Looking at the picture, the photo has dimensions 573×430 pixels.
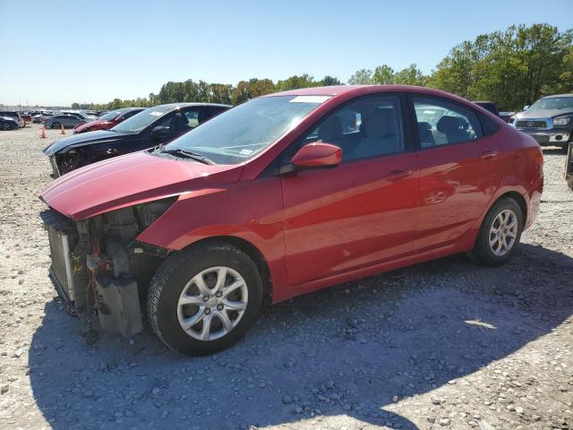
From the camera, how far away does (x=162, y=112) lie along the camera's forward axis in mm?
8133

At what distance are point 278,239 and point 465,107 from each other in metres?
2.43

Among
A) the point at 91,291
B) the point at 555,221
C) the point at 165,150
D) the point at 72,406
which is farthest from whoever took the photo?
the point at 555,221

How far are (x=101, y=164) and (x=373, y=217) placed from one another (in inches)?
88.5

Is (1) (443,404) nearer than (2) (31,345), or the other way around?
(1) (443,404)

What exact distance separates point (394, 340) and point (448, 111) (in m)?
2.20

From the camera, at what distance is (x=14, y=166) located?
41.5 ft

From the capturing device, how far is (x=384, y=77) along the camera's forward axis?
74.4m

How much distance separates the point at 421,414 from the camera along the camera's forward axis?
2436 millimetres

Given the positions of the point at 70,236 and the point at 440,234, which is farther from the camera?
the point at 440,234

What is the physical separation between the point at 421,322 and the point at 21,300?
331 centimetres

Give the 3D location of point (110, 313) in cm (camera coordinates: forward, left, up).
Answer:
(286, 112, -63)

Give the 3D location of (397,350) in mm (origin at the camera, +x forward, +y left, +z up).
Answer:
(3064, -761, -926)

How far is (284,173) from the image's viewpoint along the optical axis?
3.08m

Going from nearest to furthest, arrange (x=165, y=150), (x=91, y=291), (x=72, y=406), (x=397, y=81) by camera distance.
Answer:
(x=72, y=406) → (x=91, y=291) → (x=165, y=150) → (x=397, y=81)

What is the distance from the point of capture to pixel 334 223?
326cm

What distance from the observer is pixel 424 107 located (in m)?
3.94

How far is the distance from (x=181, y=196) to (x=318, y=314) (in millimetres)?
1512

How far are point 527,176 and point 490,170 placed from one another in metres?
0.63

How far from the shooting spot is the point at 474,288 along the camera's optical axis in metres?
4.06

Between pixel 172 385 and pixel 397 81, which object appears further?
pixel 397 81

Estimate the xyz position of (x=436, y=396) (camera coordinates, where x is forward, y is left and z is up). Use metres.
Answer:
(2.59, -0.86, -1.05)

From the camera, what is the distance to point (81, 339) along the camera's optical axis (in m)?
3.21
